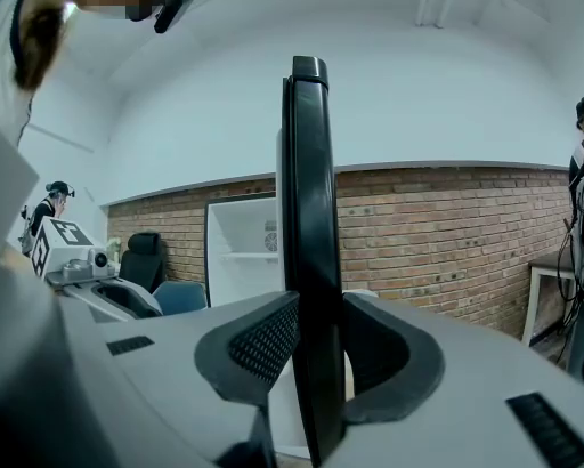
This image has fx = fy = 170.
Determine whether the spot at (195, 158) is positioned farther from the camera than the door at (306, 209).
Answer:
Yes.
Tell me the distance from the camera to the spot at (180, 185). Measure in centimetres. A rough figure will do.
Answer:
114
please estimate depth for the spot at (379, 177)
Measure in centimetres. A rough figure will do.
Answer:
86
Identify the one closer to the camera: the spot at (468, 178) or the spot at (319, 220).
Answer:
spot at (319, 220)
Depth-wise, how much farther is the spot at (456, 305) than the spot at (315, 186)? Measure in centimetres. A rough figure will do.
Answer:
64
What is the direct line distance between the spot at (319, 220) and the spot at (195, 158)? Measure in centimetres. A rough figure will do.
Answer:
132
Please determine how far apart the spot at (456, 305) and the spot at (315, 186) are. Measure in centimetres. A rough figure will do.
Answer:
126
